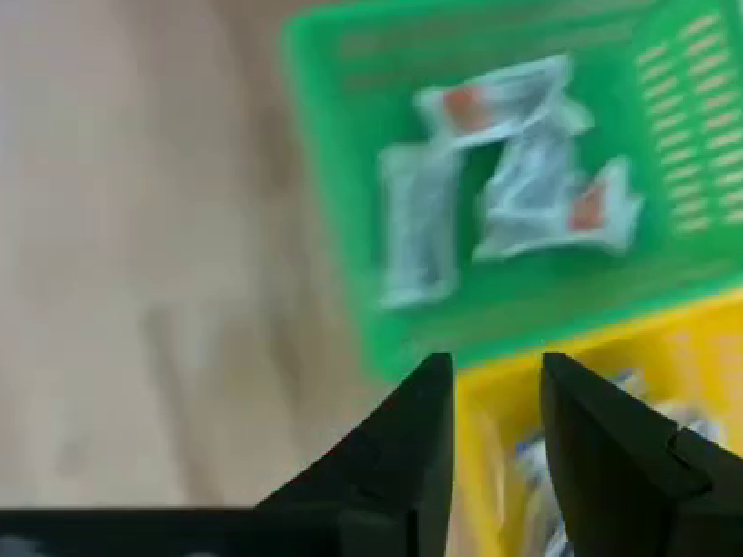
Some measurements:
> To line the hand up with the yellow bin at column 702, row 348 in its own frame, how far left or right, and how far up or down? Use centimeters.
Right 8.5 cm, then down 4.7 cm.
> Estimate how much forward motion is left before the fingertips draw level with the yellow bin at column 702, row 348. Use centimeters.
11.1 cm.
